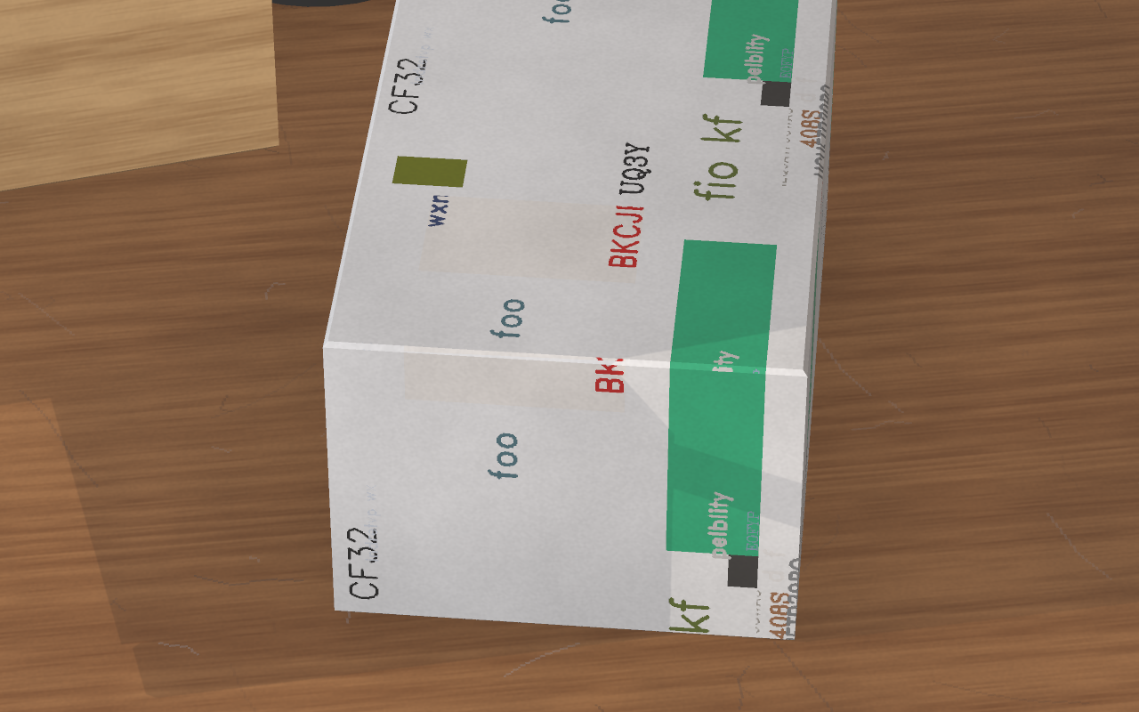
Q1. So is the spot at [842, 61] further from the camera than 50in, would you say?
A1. nope

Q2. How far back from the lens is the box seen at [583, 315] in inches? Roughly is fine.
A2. Depth: 29in.

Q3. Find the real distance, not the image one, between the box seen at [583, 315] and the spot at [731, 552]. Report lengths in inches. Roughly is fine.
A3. 2in or so.

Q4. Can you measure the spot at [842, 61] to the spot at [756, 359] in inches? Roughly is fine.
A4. Best guess: 7in.

